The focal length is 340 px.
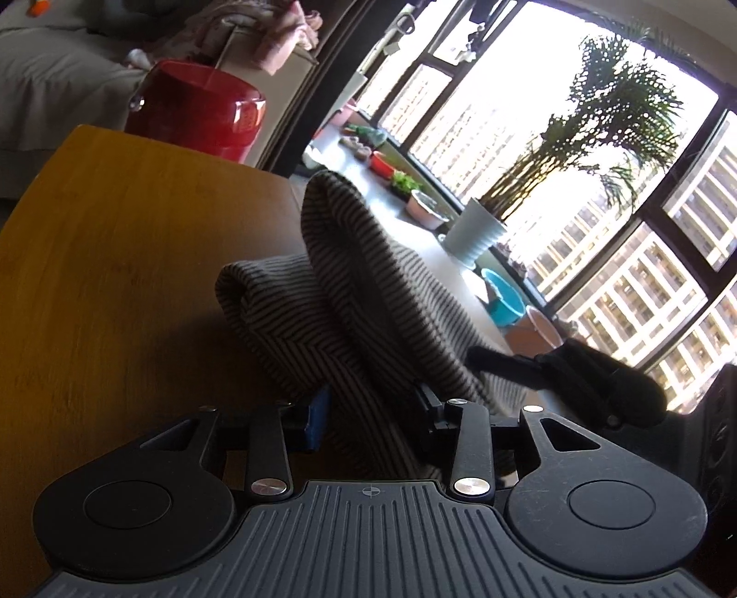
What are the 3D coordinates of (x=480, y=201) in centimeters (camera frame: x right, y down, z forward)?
(70.2, -64.7, 204.4)

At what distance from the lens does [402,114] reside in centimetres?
313.3

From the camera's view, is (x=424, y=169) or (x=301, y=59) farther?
(x=424, y=169)

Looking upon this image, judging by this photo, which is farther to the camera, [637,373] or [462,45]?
[462,45]

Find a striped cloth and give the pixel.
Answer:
(350,295)

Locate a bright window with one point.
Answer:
(635, 256)

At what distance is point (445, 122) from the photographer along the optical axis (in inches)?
107.37

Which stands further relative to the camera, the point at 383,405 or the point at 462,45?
the point at 462,45

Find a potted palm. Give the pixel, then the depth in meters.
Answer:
(478, 230), 1.984 meters

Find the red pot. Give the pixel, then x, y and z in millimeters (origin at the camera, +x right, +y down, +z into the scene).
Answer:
[192, 110], at (-273, -299, 421)

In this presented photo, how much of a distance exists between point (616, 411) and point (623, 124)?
2.14m

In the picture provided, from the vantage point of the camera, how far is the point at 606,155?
1573 mm

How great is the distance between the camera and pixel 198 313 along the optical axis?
0.633ft

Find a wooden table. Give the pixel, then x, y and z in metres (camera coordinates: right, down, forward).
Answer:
[115,256], at (-0.163, -0.030, 0.176)

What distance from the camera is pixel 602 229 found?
5.655 feet

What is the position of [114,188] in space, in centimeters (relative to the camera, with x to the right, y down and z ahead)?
(-20.5, -9.2, 21.0)

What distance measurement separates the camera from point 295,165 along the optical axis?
1.53m

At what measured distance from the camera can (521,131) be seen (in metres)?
2.19

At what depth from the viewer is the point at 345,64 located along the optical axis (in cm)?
118.3

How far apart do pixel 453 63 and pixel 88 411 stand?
11.498 ft

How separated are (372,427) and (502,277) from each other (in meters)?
2.20

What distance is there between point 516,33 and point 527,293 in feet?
7.47
